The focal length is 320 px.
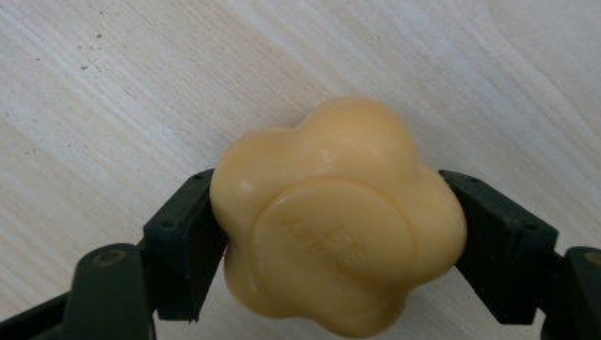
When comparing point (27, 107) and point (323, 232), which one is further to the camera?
point (27, 107)

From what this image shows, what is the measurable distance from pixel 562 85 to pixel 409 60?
50 millimetres

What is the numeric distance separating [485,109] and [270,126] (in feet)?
0.235

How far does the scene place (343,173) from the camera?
0.064 m

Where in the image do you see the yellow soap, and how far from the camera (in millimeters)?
[337, 220], 65 millimeters

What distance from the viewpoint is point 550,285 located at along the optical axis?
0.213 ft

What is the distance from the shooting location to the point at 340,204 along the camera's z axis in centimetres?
6.4

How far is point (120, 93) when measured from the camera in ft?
0.362

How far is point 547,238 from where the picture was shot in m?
0.065

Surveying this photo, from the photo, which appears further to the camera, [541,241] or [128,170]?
[128,170]

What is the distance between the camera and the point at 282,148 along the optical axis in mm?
70

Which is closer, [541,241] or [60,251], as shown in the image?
[541,241]

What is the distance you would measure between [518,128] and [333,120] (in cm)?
7.5

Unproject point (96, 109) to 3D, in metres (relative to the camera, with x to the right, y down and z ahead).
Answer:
(-0.072, -0.021, 0.112)

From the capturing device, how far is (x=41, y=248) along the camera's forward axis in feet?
0.406

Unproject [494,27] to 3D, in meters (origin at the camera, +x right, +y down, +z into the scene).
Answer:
(0.061, -0.045, 0.099)

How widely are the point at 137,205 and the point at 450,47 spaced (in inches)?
4.79

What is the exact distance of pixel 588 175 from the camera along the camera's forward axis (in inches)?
4.16
